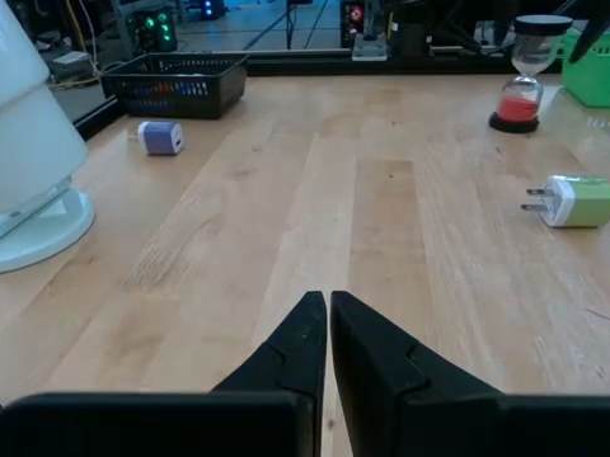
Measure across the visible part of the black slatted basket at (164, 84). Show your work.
Actual size ≈ 17.0 cm
Edges: (102, 83), (244, 87)
Size in pixels = sqrt((244 - 102)^2 + (87 - 83)^2) = 142 px
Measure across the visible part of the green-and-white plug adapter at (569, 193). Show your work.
Actual size ≈ 3.2 cm
Edges: (569, 175), (569, 226)
Size in pixels = 226 - 175 = 51 px
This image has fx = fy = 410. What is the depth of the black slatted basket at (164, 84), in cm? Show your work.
Distance from the camera = focal length * actual size / size in pixels = 410 * 17.0 / 142 = 49.1 cm
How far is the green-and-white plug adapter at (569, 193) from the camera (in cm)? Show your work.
Distance from the camera = focal length * actual size / size in pixels = 410 * 3.2 / 51 = 25.7 cm
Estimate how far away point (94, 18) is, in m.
3.393
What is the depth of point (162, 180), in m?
0.361
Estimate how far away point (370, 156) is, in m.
0.373
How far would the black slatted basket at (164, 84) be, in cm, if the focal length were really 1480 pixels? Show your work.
Distance from the camera = focal length * actual size / size in pixels = 1480 * 17.0 / 142 = 177.2 cm
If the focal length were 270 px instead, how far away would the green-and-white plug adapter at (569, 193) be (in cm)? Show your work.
Distance from the camera = focal length * actual size / size in pixels = 270 * 3.2 / 51 = 16.9 cm
